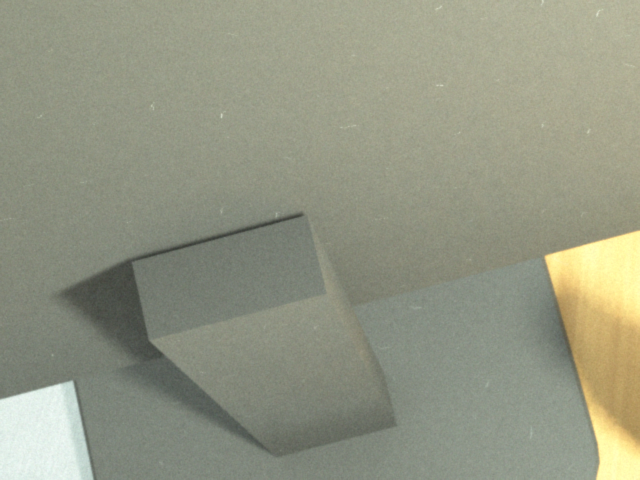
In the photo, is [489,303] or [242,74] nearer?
[242,74]

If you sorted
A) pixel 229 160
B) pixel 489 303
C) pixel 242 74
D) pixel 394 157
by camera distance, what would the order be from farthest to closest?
pixel 489 303, pixel 394 157, pixel 229 160, pixel 242 74

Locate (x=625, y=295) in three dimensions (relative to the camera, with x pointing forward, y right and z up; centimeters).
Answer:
(81.5, 13.7, -2.5)

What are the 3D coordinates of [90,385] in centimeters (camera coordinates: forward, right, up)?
(82.2, -10.3, -6.6)

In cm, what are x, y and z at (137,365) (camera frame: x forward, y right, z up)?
(82.2, -8.2, -5.7)

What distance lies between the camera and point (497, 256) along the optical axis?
66.1 cm

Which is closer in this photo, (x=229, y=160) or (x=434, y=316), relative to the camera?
(x=229, y=160)

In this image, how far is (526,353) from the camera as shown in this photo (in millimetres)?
802

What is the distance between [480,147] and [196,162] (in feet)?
0.304

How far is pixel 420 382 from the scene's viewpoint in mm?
805

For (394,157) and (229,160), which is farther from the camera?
(394,157)

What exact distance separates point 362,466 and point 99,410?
12.2cm

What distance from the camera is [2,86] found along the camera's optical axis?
40.3cm

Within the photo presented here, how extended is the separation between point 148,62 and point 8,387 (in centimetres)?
29.1

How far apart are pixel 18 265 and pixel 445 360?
312 millimetres

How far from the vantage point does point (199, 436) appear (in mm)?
811

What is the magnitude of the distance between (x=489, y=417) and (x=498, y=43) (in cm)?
36.9

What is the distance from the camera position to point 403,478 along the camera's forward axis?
79.5cm

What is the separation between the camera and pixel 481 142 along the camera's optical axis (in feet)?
1.724

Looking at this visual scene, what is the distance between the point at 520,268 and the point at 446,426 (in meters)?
0.078

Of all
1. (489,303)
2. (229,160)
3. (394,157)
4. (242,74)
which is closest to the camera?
(242,74)

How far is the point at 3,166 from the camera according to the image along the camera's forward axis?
45.1 cm

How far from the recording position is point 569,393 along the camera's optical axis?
2.611 feet
